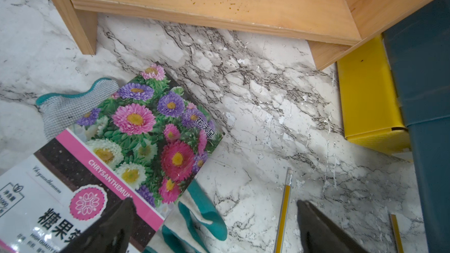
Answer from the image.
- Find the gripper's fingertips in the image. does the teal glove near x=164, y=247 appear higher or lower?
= lower
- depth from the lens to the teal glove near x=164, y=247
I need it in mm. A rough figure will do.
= 143
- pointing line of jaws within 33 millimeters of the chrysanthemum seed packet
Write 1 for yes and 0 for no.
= 0
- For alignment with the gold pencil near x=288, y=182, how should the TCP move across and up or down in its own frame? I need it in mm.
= 97 to the right, 89 down
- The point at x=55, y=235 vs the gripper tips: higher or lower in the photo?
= lower
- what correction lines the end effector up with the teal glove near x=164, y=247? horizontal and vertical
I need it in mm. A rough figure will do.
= 41 to the left, 71 down
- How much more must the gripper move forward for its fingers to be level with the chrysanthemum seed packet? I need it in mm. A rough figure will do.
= 63
